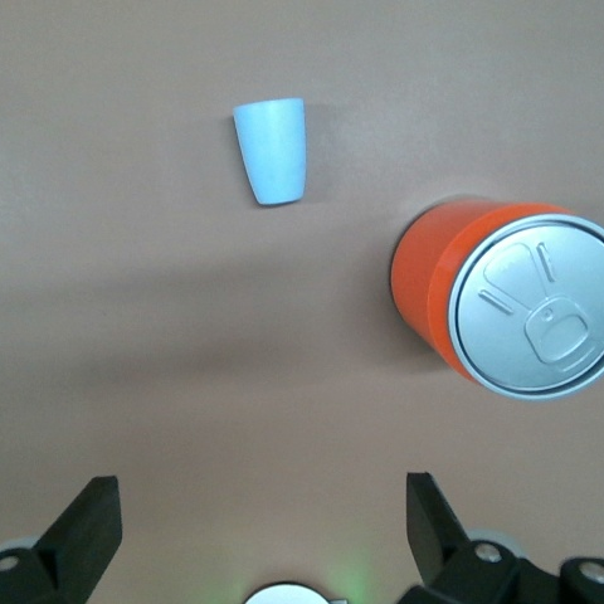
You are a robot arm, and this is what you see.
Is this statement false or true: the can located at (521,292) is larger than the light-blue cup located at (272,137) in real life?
true
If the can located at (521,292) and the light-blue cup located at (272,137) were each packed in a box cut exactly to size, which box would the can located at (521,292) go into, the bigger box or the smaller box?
the bigger box
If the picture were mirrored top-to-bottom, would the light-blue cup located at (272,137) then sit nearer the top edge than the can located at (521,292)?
no
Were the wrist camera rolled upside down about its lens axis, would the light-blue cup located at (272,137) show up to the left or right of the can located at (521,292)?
right
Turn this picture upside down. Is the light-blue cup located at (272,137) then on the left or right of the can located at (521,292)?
right
